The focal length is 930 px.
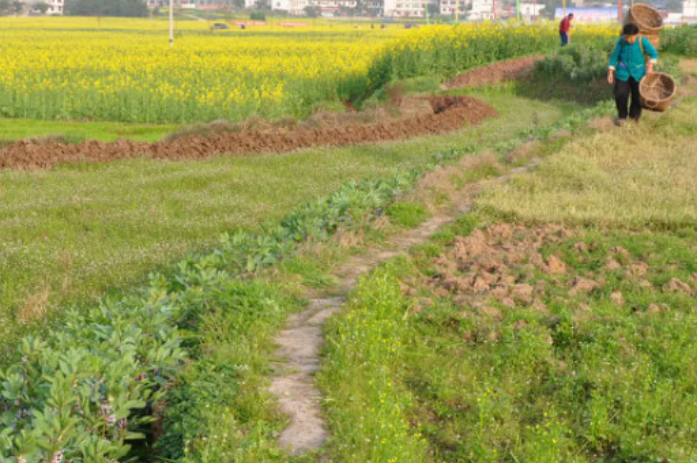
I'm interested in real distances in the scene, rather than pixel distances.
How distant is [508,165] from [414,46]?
54.9 ft

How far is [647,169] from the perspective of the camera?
1204cm

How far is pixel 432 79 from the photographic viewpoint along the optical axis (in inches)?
1006

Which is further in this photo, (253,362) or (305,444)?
(253,362)

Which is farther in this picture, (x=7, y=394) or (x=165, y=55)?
(x=165, y=55)

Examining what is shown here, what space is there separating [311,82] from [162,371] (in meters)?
21.8

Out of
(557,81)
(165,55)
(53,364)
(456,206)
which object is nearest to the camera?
(53,364)

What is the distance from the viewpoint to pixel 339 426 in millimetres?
5159

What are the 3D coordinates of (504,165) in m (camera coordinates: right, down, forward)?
(2.22, -0.93, 13.40)

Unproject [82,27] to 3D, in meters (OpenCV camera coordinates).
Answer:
(-22.35, -17.04, 78.13)

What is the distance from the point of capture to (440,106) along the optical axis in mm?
21753

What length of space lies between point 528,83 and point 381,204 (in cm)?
1622

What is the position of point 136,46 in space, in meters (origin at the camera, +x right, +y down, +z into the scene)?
(-9.41, -8.17, 41.39)

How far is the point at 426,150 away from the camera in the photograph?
51.3 ft

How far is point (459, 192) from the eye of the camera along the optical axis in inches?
460

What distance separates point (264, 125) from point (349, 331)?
12.3 m

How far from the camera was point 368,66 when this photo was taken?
98.3 feet

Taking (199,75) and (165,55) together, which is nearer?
(199,75)

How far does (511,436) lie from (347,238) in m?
4.06

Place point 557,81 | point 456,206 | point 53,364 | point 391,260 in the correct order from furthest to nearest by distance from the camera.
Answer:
1. point 557,81
2. point 456,206
3. point 391,260
4. point 53,364

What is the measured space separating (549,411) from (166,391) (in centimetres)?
230

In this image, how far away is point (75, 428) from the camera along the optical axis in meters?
4.32

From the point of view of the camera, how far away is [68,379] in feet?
14.8
